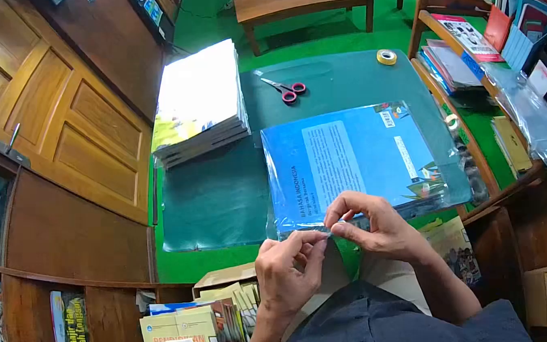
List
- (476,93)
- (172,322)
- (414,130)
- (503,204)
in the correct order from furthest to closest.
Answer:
(476,93) → (503,204) → (172,322) → (414,130)

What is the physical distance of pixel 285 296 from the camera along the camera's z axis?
26.3 centimetres

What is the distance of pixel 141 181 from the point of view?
4.383ft

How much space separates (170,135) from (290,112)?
251 mm

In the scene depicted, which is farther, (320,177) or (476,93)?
(476,93)

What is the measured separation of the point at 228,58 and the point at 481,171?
0.88 metres

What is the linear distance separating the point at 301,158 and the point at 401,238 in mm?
235

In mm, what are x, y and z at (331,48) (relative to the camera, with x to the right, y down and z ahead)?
(417, -910, 1634)

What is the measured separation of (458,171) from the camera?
14.21 inches

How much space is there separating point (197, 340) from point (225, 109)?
499 millimetres

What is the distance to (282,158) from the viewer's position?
44.6 centimetres

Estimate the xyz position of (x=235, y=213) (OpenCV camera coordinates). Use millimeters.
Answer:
(-68, 76, 439)

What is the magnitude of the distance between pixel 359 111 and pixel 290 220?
247 mm

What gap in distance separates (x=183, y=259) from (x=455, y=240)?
1312 mm

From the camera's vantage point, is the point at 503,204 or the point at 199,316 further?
the point at 503,204

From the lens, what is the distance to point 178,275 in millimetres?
1177

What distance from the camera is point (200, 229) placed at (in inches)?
17.20

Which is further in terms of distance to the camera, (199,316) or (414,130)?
(199,316)

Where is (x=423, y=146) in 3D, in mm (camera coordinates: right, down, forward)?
(269, -52, 390)

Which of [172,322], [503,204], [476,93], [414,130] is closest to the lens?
[414,130]

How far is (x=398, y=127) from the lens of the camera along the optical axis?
16.62 inches

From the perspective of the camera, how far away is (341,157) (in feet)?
1.39

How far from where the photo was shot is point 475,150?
0.68m
